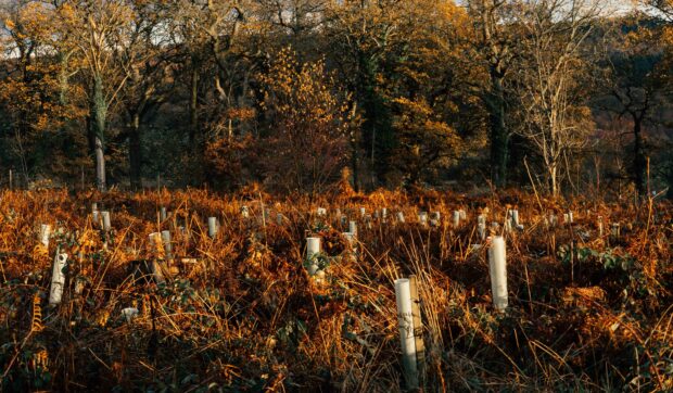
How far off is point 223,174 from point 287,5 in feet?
44.4

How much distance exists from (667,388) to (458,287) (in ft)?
6.04

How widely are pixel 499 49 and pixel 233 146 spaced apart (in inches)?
468

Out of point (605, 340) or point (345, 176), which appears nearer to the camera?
point (605, 340)

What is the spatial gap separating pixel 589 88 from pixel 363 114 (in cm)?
983

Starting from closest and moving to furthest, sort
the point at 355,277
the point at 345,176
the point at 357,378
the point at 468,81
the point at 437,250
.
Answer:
1. the point at 357,378
2. the point at 355,277
3. the point at 437,250
4. the point at 345,176
5. the point at 468,81

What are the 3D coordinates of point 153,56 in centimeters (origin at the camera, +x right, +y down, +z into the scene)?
(-852, -649, 2753)

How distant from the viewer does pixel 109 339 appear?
379 cm

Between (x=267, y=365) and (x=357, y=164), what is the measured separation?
2235 centimetres

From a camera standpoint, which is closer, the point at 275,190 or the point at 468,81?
the point at 275,190

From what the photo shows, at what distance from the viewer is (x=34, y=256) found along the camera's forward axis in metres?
5.24

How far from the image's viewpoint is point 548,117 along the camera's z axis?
14469 millimetres

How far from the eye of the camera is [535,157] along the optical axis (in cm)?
2720

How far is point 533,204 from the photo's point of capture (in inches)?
472

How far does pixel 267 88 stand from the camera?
2945cm

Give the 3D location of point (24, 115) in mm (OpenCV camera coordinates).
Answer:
(-16699, -4327, 31641)

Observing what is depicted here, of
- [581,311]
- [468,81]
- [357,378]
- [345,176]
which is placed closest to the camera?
[357,378]

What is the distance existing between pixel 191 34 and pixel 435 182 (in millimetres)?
13804

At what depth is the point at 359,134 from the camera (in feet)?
88.4

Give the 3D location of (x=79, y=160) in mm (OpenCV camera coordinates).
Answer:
(-12645, -1791, 29125)

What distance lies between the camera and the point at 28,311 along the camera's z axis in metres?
4.14

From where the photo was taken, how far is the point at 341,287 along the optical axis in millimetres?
4367

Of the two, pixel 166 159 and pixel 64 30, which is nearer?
pixel 64 30
